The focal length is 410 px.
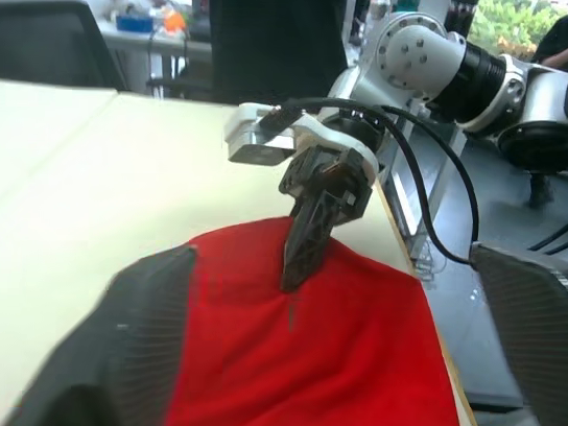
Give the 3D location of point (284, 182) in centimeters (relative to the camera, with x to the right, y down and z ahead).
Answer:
(0.0, -2.3, 30.9)

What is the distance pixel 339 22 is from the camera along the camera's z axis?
893 millimetres

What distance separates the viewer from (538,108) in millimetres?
313

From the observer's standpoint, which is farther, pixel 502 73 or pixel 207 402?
pixel 502 73

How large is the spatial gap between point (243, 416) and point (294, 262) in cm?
10.2

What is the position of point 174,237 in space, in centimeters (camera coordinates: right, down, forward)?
(-10.0, 2.3, 37.6)

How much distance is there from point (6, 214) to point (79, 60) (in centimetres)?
83.8

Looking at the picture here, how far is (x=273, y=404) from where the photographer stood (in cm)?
22.5

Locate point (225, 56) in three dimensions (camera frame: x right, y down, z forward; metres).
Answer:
(-0.132, -0.345, 0.917)

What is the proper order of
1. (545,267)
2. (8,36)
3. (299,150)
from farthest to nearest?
(8,36), (299,150), (545,267)

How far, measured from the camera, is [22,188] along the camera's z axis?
0.423m

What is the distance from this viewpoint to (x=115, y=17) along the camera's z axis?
1.287m

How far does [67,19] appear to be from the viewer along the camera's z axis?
1.039 metres

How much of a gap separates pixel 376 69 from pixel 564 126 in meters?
0.147

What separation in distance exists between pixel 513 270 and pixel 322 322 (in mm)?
200

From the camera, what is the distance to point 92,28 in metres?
1.122

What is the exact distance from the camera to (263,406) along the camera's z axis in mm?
224

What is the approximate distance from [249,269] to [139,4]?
140.9 centimetres

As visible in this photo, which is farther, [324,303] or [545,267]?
[324,303]

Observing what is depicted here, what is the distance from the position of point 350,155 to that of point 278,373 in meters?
0.151

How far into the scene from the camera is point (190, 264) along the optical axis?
0.095 m

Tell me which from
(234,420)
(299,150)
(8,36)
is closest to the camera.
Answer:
(234,420)

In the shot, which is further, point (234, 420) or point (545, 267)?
point (234, 420)
